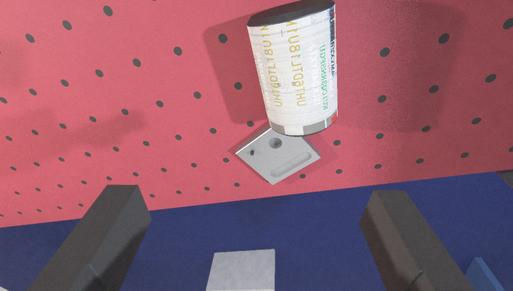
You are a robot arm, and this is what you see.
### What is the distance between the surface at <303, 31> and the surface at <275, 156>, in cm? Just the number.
18

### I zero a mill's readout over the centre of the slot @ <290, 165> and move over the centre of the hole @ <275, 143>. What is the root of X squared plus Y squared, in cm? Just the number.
4

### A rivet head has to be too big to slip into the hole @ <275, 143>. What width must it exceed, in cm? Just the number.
2

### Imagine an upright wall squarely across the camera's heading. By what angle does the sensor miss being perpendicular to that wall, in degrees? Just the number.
37

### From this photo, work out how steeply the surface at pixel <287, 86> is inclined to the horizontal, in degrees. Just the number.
16

